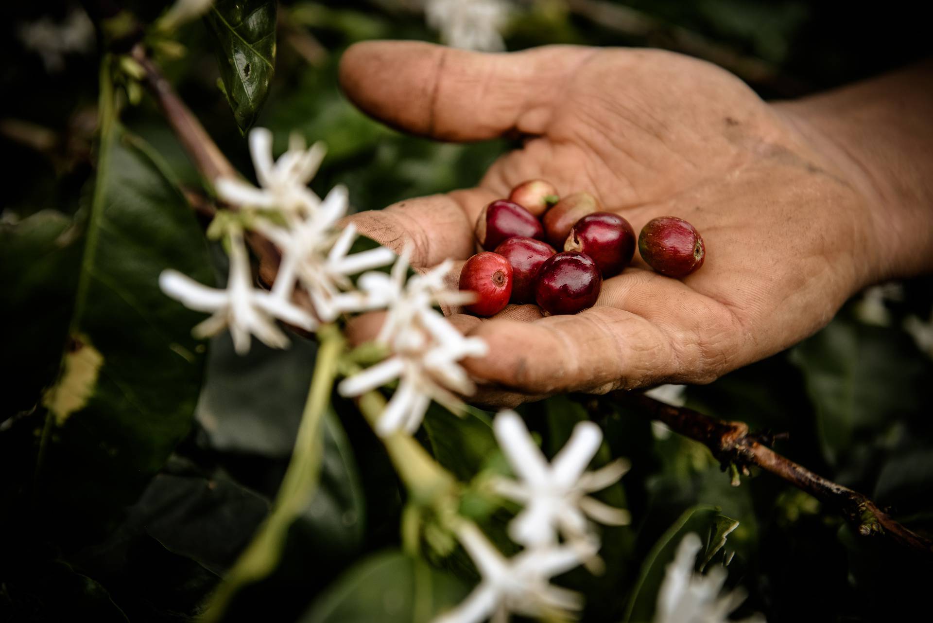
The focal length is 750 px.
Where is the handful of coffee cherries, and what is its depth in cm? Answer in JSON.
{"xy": [579, 256], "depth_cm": 17.1}
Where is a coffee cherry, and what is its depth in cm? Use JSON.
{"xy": [604, 241], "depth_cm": 18.7}
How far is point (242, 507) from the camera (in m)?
0.165
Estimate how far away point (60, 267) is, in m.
0.131
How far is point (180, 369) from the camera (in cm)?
13.4
